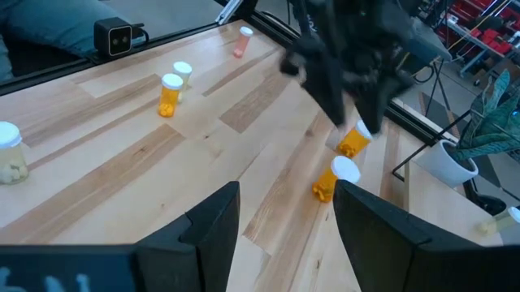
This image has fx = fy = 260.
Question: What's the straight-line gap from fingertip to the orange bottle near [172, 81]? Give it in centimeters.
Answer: Approximately 29.1 cm.

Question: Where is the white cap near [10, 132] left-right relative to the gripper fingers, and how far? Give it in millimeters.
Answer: 222 mm to the left, roughly.

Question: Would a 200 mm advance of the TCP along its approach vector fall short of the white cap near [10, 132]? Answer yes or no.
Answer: No.

